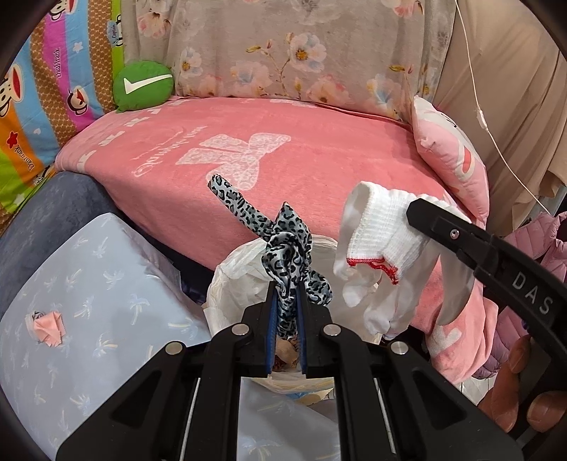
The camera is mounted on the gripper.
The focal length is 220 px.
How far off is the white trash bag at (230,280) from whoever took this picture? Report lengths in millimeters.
The white trash bag at (230,280) sits about 313mm away.
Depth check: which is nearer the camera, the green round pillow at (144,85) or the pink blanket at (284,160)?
The pink blanket sits closer.
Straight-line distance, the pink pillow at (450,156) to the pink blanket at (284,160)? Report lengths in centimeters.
My estimate is 45.6cm.
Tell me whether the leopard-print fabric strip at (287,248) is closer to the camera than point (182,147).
yes
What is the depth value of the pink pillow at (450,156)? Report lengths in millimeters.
447mm from the camera.
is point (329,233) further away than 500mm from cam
no
